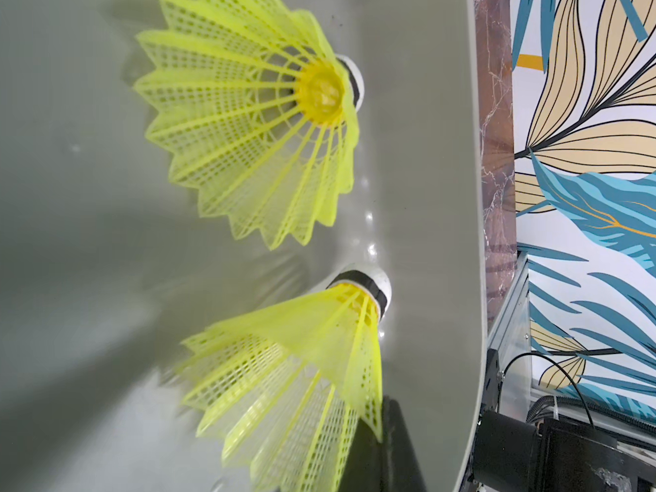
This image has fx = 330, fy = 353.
the storage box @ x=370, y=234 distance from viewpoint: 0.185m
the surface at x=103, y=25 camera depth: 0.092m
the surface at x=190, y=424 camera range: 0.124m
depth reading for the surface at x=400, y=300: 0.194m
sensor-to-surface at x=131, y=176 distance: 0.102m
the surface at x=12, y=313 compared to the surface at x=169, y=396, nearer: the surface at x=12, y=313
the surface at x=20, y=217 distance from lens: 0.088m
